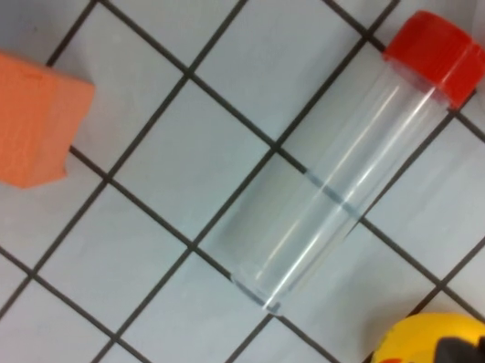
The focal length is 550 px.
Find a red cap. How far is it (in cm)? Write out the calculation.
Pixel: (430, 46)
Edges: (401, 29), (477, 82)
Size in pixels = √((477 − 401)² + (82 − 29)²) = 93 px
Real size ≈ 2.8 cm
Distance = focal length × real size / size in pixels = 550 × 2.8 / 93 = 16.6 cm
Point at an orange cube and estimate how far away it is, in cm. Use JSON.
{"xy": [25, 109], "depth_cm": 16.0}
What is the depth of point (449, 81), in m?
0.16
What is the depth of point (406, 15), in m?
0.18
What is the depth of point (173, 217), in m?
0.20
